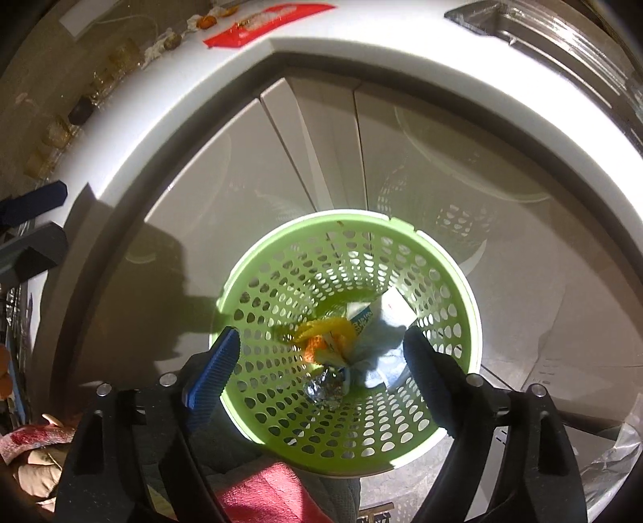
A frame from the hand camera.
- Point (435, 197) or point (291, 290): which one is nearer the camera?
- point (435, 197)
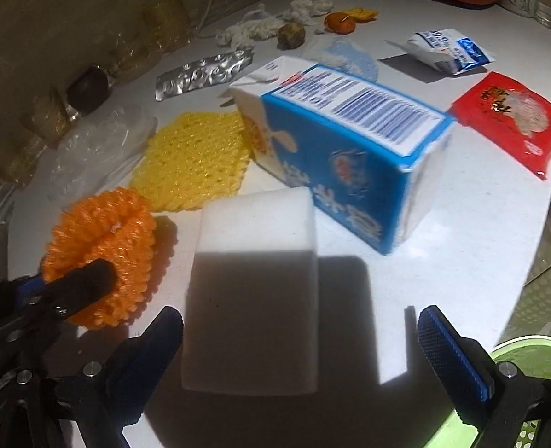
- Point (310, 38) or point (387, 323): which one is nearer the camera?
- point (387, 323)
